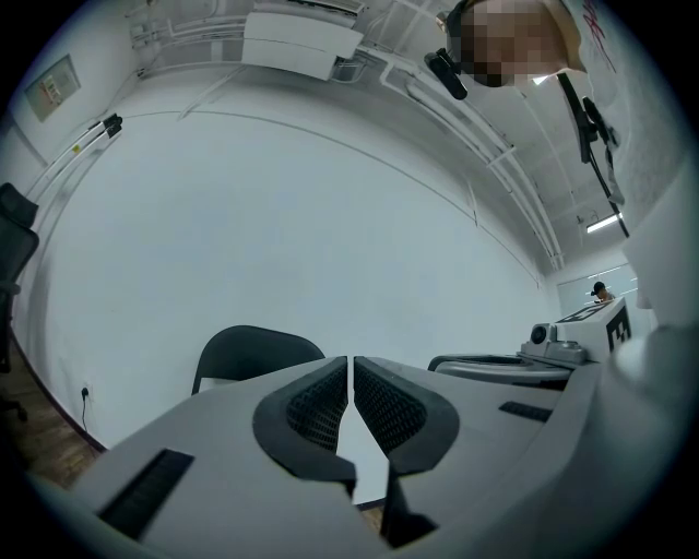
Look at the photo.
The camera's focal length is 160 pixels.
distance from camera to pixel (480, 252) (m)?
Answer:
1.232 m from the camera.
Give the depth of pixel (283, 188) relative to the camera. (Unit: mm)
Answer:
I'd estimate 716 mm.
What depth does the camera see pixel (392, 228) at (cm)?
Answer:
It's roughly 89.0 cm from the lens.
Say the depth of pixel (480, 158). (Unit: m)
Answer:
Around 1.235 m.
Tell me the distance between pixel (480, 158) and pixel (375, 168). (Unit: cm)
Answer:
That's roughly 133.1 cm.
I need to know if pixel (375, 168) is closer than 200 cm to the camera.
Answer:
yes
